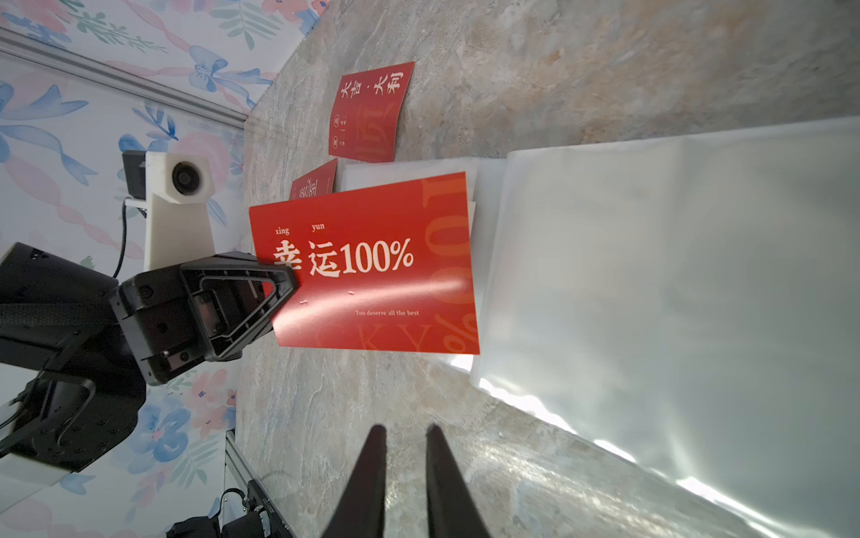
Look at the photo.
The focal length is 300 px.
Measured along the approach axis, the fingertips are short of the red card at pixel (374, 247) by 9.3 cm.
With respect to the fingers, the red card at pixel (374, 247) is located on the left.
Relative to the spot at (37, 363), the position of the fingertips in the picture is lower.
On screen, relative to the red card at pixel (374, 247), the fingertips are lower.
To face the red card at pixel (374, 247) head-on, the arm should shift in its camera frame up.
